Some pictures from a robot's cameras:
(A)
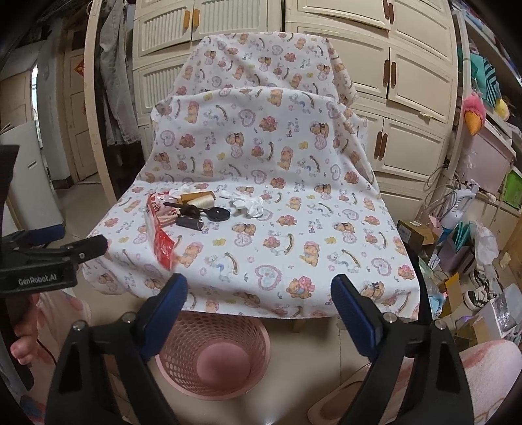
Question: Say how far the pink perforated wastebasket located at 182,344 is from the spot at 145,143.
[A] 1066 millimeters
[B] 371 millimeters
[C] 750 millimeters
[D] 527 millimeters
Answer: [C] 750 millimeters

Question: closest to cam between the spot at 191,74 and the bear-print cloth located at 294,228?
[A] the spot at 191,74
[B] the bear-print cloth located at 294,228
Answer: [B] the bear-print cloth located at 294,228

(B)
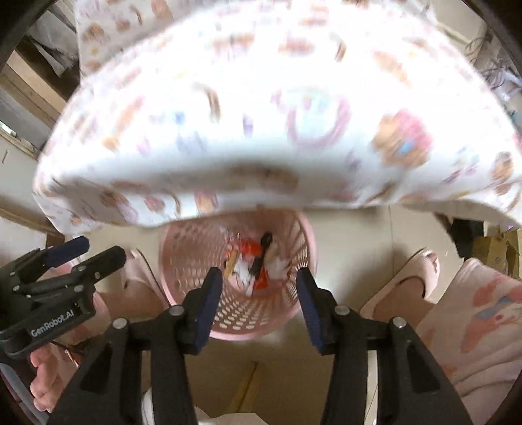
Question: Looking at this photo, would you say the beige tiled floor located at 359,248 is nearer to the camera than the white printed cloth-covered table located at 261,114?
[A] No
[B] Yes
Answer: [A] No

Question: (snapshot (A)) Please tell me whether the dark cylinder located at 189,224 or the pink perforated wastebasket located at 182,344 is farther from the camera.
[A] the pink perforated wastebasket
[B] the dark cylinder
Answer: [A] the pink perforated wastebasket

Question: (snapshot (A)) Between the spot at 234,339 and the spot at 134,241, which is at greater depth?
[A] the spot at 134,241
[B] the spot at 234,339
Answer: [B] the spot at 234,339

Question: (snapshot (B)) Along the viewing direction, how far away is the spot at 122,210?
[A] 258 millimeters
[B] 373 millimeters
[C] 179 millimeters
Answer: [C] 179 millimeters

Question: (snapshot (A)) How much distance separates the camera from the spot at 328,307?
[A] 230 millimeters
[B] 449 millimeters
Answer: [A] 230 millimeters

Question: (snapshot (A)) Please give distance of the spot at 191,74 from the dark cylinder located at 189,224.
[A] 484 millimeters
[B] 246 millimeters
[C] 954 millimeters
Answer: [A] 484 millimeters

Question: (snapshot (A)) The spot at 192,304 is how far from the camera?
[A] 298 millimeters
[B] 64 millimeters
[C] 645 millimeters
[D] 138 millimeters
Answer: [A] 298 millimeters

